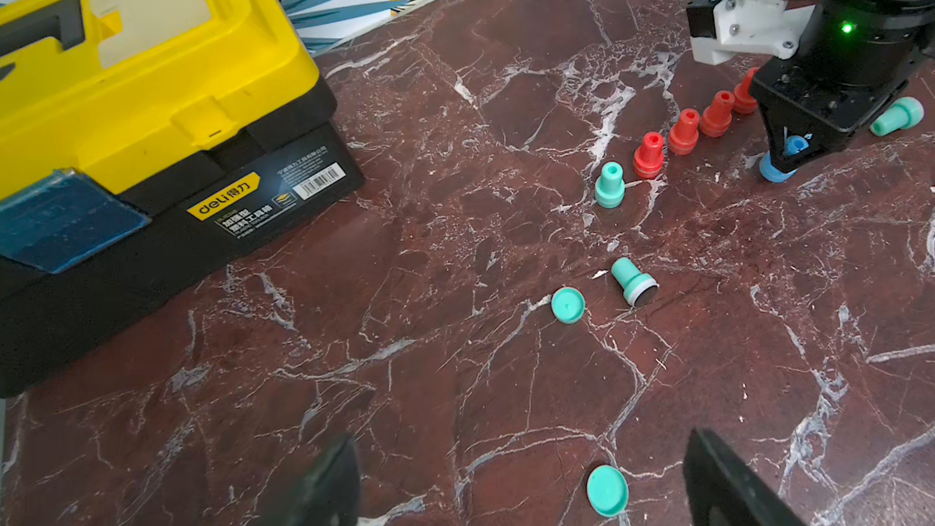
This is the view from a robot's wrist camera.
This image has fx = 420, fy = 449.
### Which is nearer to the fingers' tips: the uncapped teal stamp at [634, 280] or the yellow toolbox at [119, 97]?
[A] the yellow toolbox [B] the uncapped teal stamp
B

